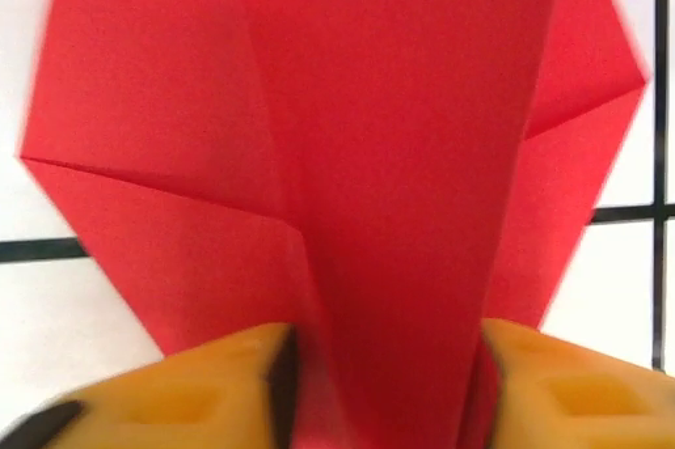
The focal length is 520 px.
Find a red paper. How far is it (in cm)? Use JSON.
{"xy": [285, 119], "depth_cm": 9.3}
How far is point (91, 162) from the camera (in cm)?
9.1
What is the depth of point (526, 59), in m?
0.088
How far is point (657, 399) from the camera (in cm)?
6.2
